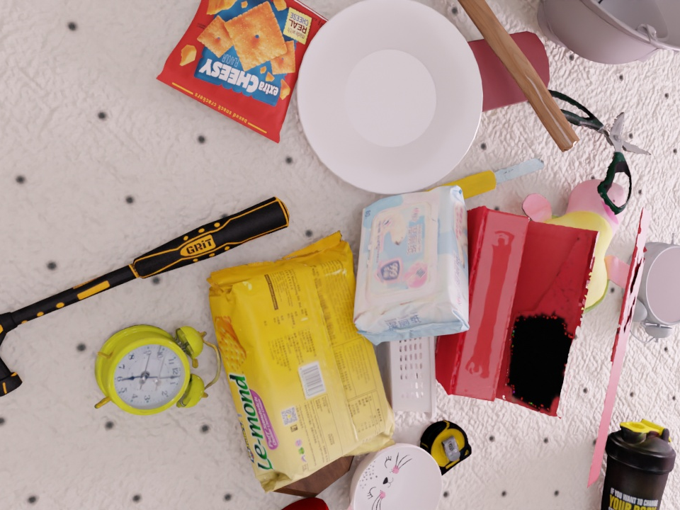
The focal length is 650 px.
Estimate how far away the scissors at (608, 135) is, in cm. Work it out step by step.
Opposite edges: (556, 90), (616, 215)
True size parallel to the image plane ≈ 18.2 cm
Size in pixels = sqrt((616 - 556)^2 + (215 - 90)^2) = 139 px
Distance from the camera = focal length * true size / size in pixels = 650 * 18.2 / 139 = 85.1 cm
